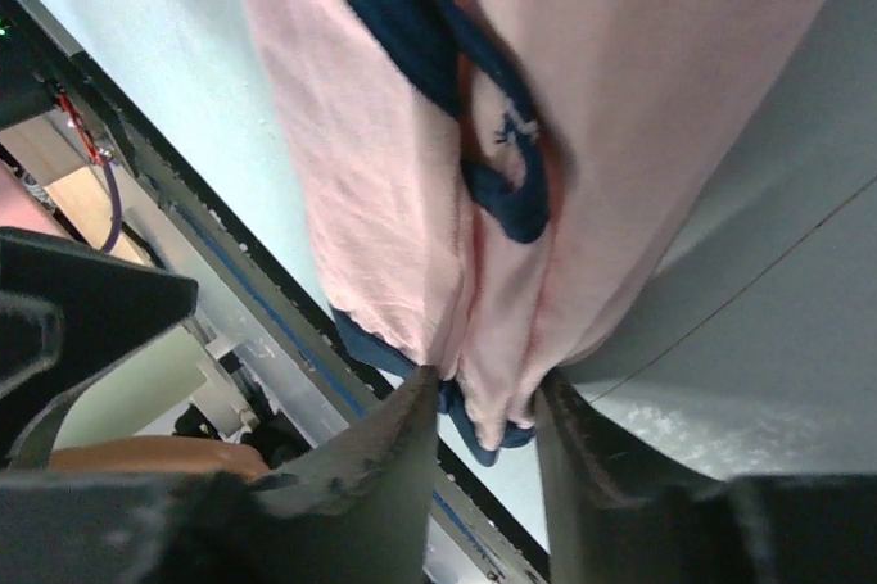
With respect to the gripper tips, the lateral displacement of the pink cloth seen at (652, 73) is 0.019 meters right.
